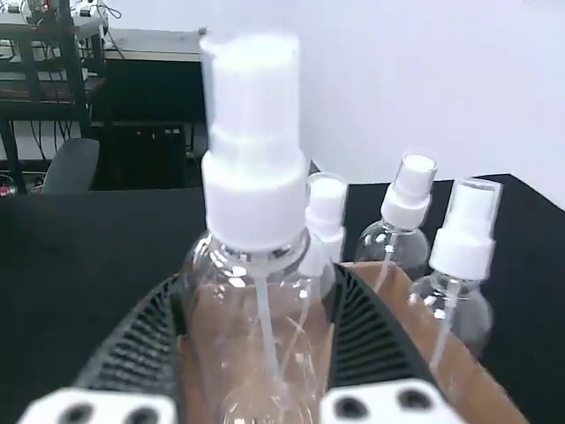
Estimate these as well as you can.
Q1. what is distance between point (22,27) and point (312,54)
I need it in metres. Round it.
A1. It comes to 0.76 meters.

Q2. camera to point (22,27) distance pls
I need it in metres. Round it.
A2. 1.03 meters or so.

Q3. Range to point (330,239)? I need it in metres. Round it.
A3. Its depth is about 0.18 meters.

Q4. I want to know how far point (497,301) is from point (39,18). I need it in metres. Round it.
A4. Around 1.21 meters.

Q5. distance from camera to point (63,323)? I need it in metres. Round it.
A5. The camera is 0.27 meters from point (63,323).

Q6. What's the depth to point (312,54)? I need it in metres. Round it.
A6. It's 1.14 meters away.

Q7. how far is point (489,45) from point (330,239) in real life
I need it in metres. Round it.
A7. About 0.51 meters.

